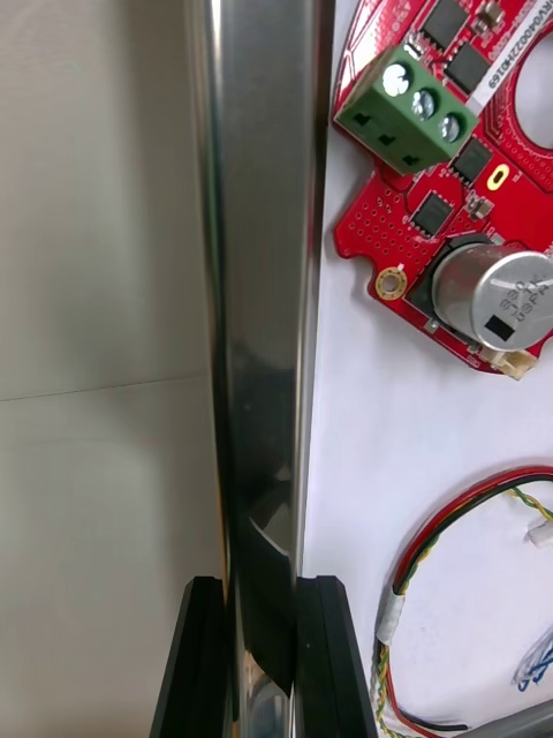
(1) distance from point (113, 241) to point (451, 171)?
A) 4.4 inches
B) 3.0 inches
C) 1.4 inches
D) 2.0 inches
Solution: B
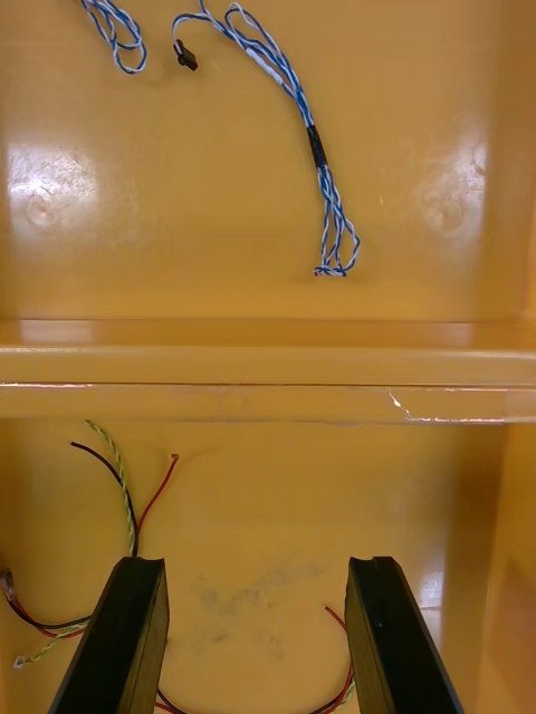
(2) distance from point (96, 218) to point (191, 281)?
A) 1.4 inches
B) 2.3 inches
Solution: B
